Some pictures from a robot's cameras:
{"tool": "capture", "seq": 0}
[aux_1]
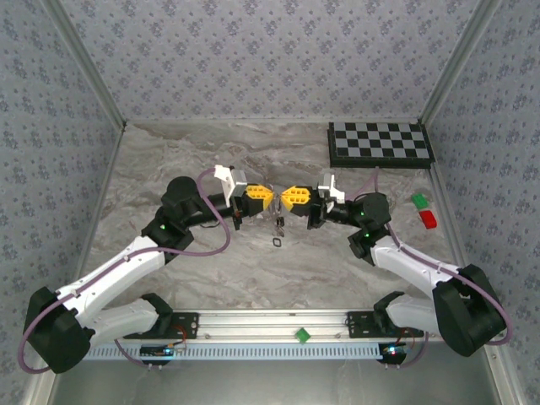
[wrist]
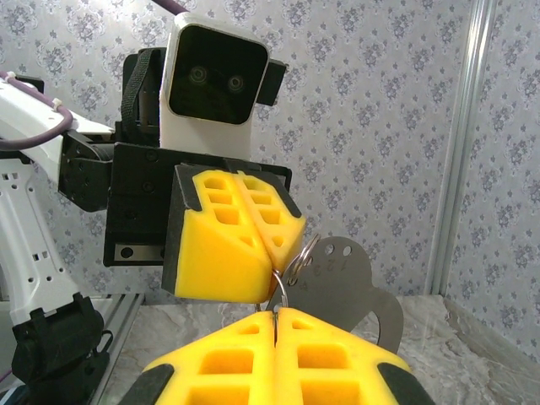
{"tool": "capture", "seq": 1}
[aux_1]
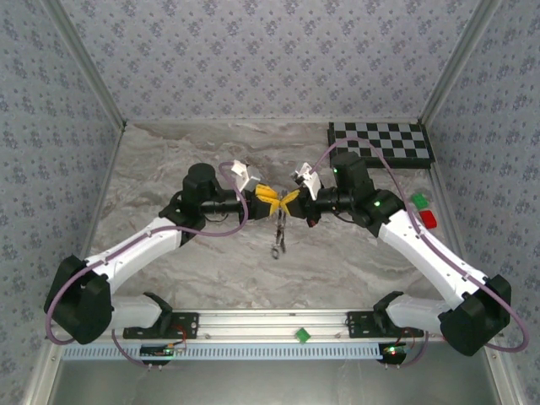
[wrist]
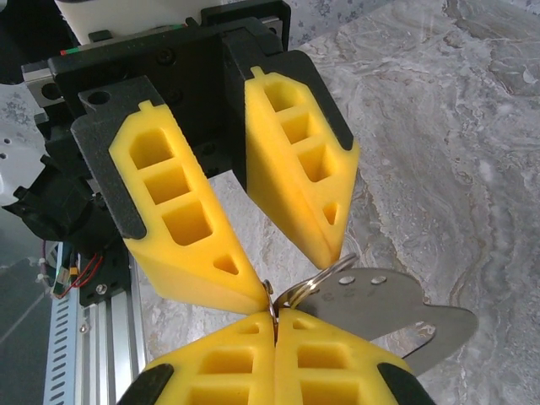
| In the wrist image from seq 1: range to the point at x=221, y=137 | 0.14 m |
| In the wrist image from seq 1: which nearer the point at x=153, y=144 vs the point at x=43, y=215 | the point at x=153, y=144 |
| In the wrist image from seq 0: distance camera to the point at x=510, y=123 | 0.67 m |
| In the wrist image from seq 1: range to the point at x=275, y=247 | 0.41 m |
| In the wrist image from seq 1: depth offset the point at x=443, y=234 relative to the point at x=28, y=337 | -0.08 m |
